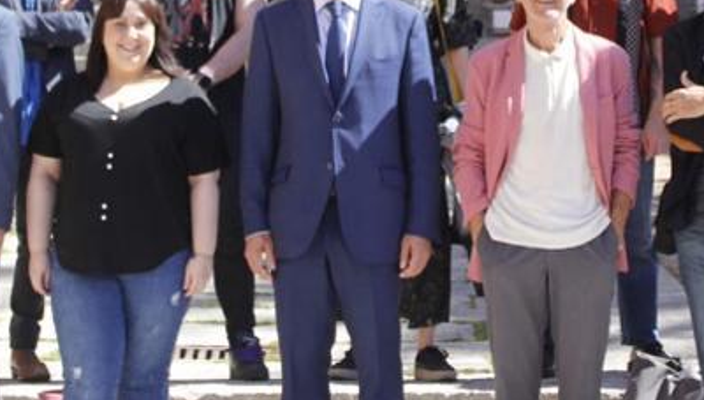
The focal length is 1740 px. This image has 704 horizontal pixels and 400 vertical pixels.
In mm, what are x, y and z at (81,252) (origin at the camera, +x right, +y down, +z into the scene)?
(-895, 174, 5827)

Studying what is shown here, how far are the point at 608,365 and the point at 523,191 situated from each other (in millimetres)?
1491

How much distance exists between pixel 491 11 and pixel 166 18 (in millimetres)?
12727

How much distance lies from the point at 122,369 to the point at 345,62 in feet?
4.25

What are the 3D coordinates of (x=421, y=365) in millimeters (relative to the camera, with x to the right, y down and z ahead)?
(270, 640, 6748)

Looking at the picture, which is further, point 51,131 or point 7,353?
point 7,353

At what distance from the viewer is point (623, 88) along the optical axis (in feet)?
18.9

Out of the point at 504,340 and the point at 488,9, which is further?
the point at 488,9

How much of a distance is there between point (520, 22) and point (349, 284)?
128 cm

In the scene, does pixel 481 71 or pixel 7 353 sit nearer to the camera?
pixel 481 71

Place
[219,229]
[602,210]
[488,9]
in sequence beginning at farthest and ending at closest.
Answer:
[488,9]
[219,229]
[602,210]

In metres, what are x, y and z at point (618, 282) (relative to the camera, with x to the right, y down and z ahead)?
(1.07, 0.33, 6.91)

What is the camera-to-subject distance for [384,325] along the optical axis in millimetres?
5851

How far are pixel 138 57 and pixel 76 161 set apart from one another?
40 centimetres

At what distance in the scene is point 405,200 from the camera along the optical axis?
5839 mm

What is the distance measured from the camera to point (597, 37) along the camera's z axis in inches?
230

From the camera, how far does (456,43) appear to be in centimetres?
660

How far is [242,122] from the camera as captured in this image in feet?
20.0

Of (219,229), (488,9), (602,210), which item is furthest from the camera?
(488,9)

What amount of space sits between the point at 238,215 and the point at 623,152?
166 centimetres

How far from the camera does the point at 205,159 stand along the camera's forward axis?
5.92 m

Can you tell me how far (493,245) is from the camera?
18.9 feet

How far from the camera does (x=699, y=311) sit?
5.73m
